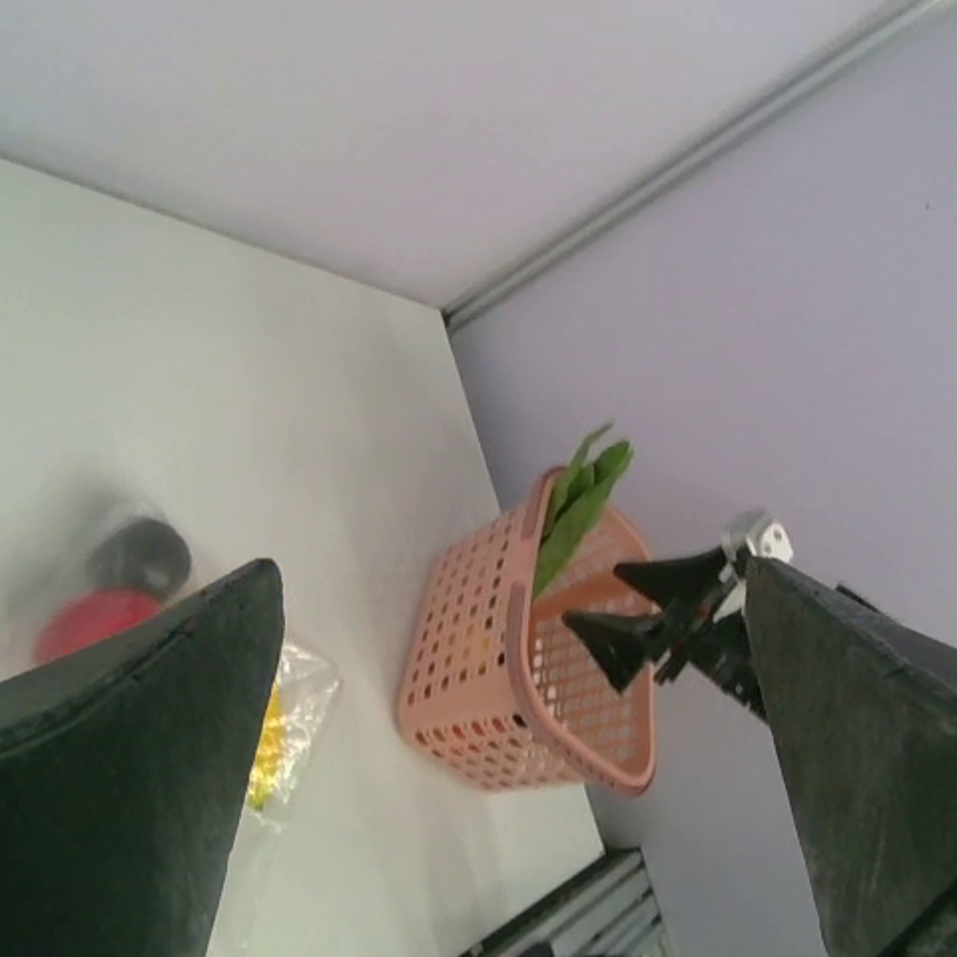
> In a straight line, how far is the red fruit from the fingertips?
416 mm
